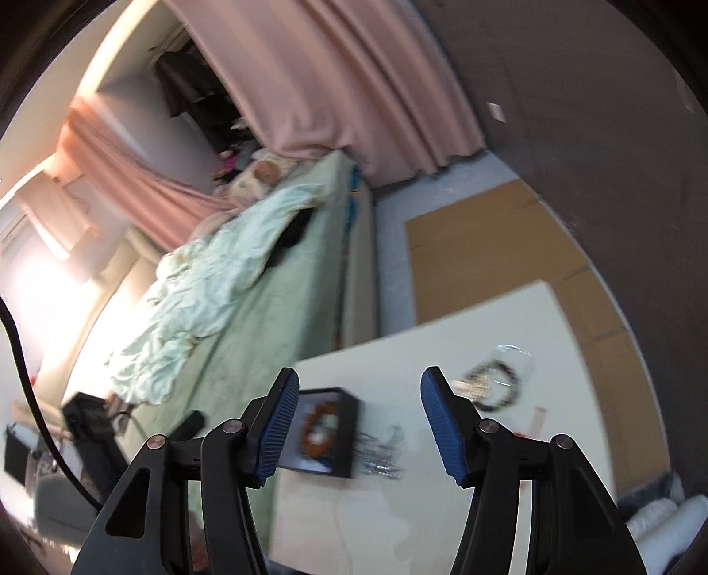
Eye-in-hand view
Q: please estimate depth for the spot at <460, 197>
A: 126.2 cm
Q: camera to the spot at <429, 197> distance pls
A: 141.9 cm
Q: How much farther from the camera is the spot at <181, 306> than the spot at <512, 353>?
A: 59.3 cm
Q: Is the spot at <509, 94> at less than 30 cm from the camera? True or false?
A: false
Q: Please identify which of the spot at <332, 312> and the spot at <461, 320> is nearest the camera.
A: the spot at <461, 320>
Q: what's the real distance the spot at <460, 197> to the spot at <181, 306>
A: 137.7 cm
